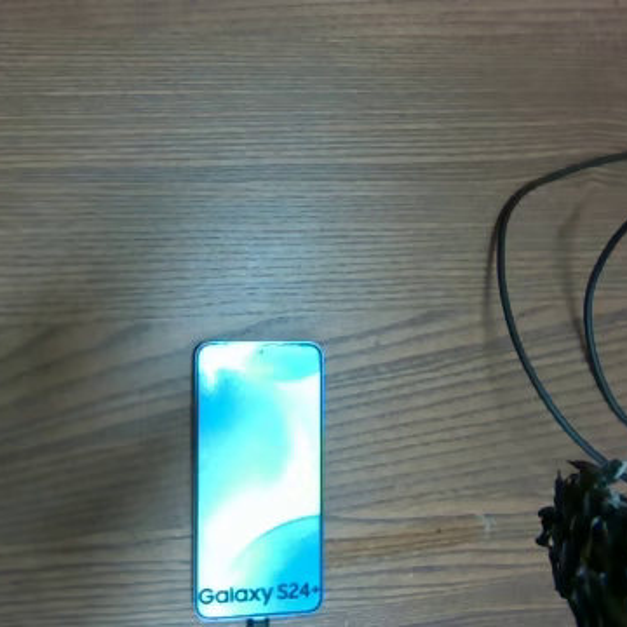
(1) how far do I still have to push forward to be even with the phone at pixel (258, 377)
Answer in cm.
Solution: 20.9 cm
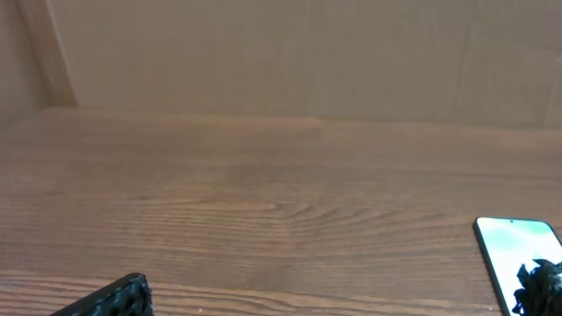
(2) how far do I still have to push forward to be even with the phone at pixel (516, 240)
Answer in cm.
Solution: 21.0 cm
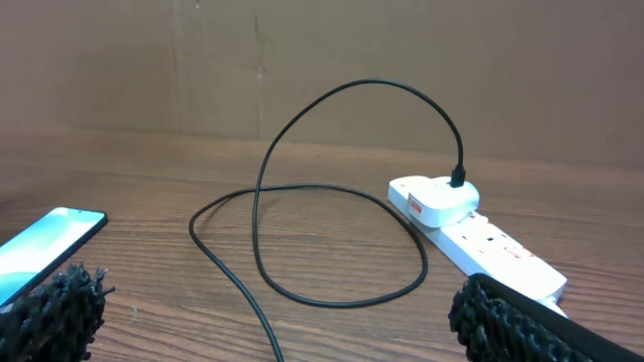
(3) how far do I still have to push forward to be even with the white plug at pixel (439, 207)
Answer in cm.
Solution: 24.4 cm
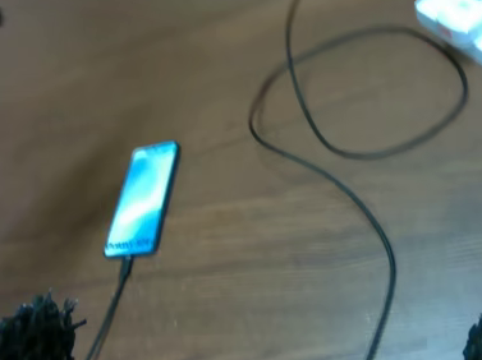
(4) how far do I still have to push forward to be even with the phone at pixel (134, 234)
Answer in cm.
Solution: 34.8 cm
